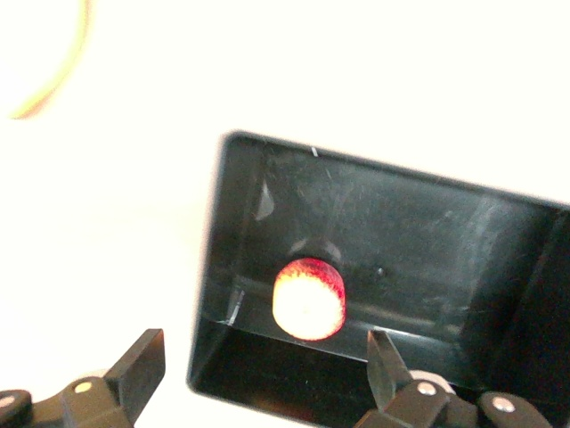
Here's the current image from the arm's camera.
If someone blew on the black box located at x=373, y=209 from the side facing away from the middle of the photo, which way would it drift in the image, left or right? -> Left
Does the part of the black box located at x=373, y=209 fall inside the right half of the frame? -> Yes
